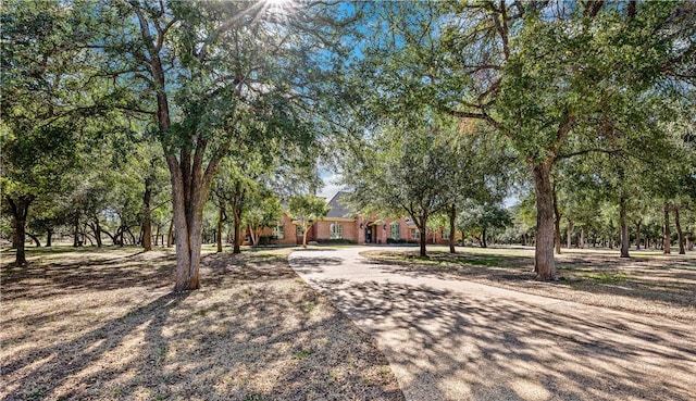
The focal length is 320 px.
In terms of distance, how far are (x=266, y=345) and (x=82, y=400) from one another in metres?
1.90

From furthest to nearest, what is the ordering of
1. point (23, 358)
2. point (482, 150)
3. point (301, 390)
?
point (482, 150) > point (23, 358) > point (301, 390)

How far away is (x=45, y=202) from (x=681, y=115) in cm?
2478

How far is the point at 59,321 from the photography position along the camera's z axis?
5.55 metres

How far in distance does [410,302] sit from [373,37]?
6.64 meters

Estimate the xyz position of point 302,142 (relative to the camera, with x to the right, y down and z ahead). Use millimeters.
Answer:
(-985, -1258, 7023)

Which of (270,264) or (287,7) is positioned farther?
(270,264)

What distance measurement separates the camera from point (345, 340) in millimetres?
4379

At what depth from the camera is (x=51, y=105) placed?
740 cm

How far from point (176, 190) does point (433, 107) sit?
6.85 meters

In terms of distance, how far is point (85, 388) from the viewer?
3.22m

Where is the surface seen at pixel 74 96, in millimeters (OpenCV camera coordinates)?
(-6965, -2659, 8195)

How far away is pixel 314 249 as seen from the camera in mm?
26547

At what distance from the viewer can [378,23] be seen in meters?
8.11

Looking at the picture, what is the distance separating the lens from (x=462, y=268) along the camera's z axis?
42.0ft

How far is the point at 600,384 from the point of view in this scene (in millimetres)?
3113

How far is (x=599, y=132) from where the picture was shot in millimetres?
10008

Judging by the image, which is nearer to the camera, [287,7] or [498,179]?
[287,7]

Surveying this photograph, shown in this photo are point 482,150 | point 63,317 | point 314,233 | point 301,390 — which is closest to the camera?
point 301,390

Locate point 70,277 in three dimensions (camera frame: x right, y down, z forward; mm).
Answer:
(-9025, 2508, 10453)

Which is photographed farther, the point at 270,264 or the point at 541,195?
the point at 270,264

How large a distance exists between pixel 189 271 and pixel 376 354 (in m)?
6.01

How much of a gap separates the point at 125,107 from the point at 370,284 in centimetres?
783
